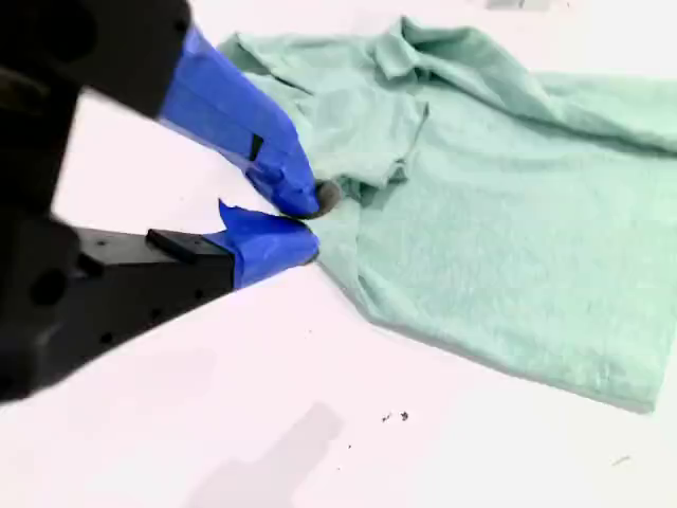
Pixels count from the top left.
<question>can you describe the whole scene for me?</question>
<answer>a dark gripper with blue-wrapped fingertips reaches in from the left and pinches a pale green piece of fabric. the fabric is partly folded and lies on a bright white surface. there are a few small dark marks on the surface near the bottom.</answer>
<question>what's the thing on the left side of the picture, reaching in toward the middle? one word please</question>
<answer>gripper</answer>
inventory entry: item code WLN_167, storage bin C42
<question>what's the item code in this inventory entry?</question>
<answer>the item code is WLN_167.</answer>
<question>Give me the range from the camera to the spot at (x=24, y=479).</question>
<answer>0.185 metres.</answer>
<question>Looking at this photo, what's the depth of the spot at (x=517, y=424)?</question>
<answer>0.160 metres.</answer>
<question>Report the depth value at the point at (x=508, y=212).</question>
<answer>0.206 metres.</answer>
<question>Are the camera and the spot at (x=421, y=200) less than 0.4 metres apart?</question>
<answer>Yes.</answer>
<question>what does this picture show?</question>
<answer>it shows a robot gripper with blue-covered tips holding part of a light green cloth on a white surface.</answer>
